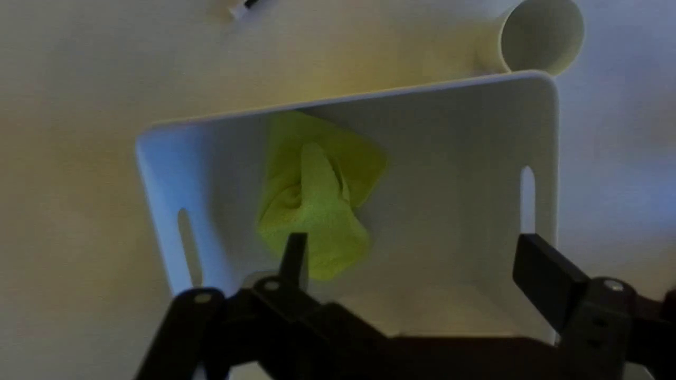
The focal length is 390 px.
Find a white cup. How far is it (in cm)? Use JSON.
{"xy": [531, 41], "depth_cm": 42.3}
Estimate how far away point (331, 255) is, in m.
0.481
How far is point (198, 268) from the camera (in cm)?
47.0
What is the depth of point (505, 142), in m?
0.419
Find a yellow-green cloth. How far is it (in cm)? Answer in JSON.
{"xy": [327, 164], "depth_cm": 46.8}
